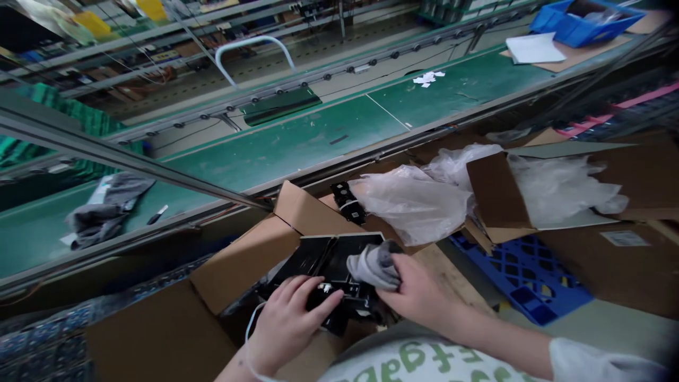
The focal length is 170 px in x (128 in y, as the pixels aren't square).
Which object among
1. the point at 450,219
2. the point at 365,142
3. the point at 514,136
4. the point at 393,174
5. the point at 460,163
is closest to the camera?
the point at 450,219

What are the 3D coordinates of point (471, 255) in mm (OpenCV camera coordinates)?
(785, 535, 1052)

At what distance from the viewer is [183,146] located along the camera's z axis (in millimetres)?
1142

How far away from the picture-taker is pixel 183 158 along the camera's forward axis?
0.796 m

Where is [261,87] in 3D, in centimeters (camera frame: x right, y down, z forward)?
(-50.9, -82.0, 100.9)

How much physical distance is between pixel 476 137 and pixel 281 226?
4.930 ft

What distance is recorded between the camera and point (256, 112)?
121.5cm

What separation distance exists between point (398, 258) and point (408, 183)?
58.7 centimetres

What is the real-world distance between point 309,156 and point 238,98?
787mm

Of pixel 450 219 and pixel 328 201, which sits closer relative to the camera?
pixel 450 219

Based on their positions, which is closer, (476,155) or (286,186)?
(286,186)

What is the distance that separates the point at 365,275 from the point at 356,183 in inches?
20.05

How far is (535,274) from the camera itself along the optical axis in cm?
103.8

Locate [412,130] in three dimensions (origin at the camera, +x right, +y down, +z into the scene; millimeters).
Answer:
(284, -344, 726)

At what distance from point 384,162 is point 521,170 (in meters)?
0.542

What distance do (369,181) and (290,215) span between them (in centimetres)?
39.3

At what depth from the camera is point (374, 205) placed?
62.5cm

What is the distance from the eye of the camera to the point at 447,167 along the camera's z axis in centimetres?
93.5

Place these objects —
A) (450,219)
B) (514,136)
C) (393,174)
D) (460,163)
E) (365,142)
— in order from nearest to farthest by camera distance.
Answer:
(450,219) < (365,142) < (393,174) < (460,163) < (514,136)

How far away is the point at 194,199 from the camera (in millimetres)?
667

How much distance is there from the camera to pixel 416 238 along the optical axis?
65.3cm

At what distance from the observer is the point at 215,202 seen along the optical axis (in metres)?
0.664

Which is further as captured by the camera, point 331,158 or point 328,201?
point 328,201
